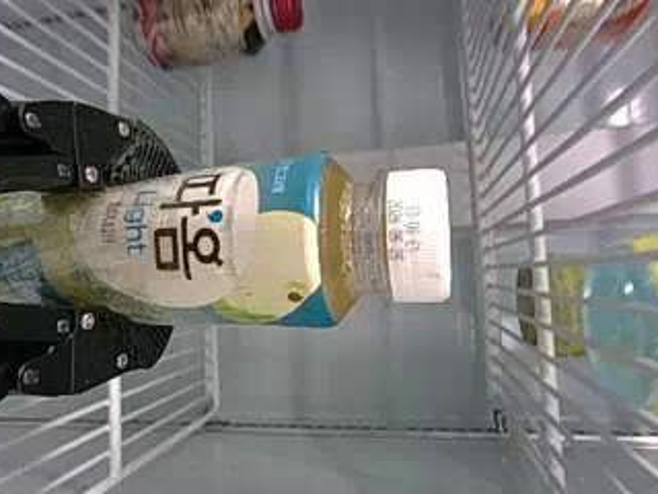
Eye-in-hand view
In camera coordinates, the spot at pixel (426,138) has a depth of 18.2 inches.
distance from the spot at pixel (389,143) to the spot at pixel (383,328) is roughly 7.6 inches
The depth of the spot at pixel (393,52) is 18.5 inches.
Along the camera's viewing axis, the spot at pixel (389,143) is 18.5 inches out.
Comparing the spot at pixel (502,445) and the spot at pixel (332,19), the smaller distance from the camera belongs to the spot at pixel (502,445).
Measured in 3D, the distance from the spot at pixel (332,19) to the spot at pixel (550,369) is 16.0 inches.
